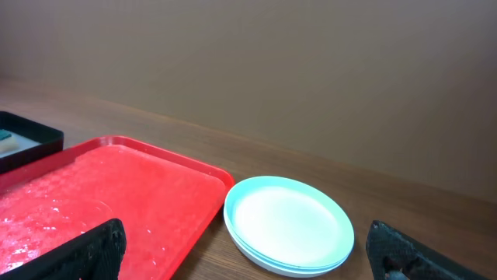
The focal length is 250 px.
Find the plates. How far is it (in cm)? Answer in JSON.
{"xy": [289, 226], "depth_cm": 35.8}
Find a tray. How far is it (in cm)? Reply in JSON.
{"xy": [117, 203], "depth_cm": 35.0}
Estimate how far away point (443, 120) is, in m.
0.524
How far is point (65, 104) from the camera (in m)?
0.625
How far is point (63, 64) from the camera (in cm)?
75.3
